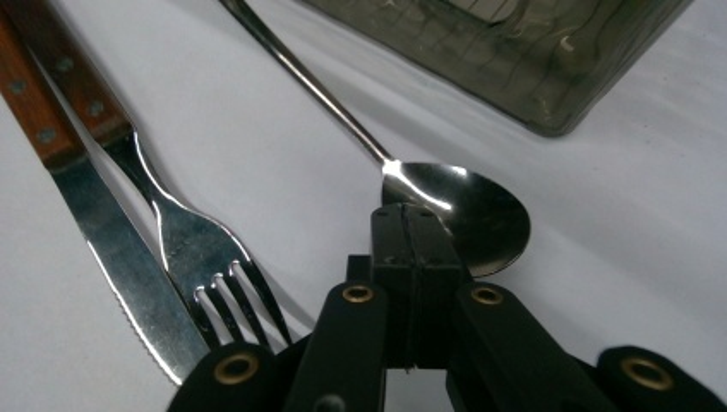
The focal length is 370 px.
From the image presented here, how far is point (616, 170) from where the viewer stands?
0.13 metres

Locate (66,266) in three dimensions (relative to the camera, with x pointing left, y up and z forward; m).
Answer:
(0.094, -0.019, 0.117)

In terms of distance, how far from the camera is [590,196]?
12.4 centimetres

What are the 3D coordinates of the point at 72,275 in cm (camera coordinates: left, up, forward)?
(9.1, -2.2, 11.6)

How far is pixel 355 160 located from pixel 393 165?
0.045ft

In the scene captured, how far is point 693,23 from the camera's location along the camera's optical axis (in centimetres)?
15.4

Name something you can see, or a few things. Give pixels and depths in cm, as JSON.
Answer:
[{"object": "fork", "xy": [201, 249], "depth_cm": 11.8}, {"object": "spoon", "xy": [463, 213], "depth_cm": 9.7}]

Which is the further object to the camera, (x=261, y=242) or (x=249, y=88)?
(x=249, y=88)

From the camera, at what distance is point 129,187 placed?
0.424 ft

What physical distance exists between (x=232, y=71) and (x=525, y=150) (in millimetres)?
116

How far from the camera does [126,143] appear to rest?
0.13 metres

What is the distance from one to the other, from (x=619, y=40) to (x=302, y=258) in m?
0.10

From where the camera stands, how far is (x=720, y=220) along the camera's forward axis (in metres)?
0.12

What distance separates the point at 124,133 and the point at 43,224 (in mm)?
39

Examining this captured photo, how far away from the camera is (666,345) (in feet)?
0.34

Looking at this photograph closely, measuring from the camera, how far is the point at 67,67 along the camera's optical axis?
13.9 cm

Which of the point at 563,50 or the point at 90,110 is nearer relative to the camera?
the point at 563,50

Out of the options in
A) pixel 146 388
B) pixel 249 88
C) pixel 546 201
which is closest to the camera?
pixel 146 388
